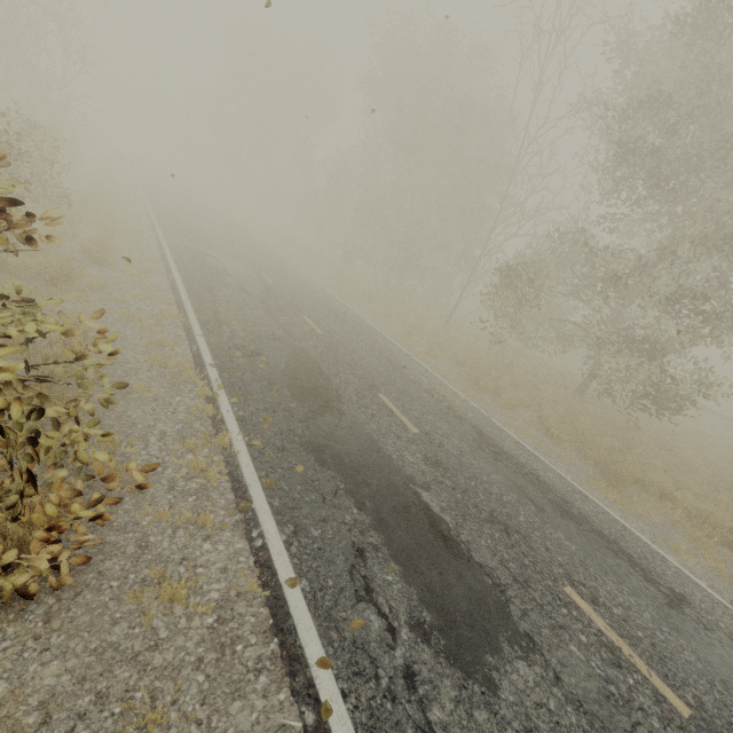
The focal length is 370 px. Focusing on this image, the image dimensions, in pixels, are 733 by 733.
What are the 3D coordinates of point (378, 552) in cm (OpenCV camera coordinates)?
(15, 228, 448)

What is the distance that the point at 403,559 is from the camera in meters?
4.51

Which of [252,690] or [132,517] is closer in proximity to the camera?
[252,690]

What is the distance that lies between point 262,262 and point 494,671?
1775 cm

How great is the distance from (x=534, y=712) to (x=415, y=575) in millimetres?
1552

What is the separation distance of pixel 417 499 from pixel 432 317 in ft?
56.3

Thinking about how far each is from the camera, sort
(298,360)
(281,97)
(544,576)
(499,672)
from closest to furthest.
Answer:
(499,672) < (544,576) < (298,360) < (281,97)

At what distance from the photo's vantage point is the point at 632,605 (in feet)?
17.1

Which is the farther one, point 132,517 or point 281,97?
point 281,97

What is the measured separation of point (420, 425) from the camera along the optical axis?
797 cm

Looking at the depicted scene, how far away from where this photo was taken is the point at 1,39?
19.6 m

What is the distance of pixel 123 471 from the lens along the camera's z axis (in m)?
4.49

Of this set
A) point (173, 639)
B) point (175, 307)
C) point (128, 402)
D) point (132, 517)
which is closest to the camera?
point (173, 639)

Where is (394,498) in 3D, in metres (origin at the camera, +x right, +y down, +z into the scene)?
(0.42, 1.97, 5.46)

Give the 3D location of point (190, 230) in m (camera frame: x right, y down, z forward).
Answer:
(-9.13, -7.05, 19.03)

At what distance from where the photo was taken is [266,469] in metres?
5.17

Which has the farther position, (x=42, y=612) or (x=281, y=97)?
(x=281, y=97)

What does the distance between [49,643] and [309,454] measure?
3404 mm

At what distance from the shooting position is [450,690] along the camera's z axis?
11.0 ft

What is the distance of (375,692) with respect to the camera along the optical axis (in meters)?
3.16

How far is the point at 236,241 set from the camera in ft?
69.1
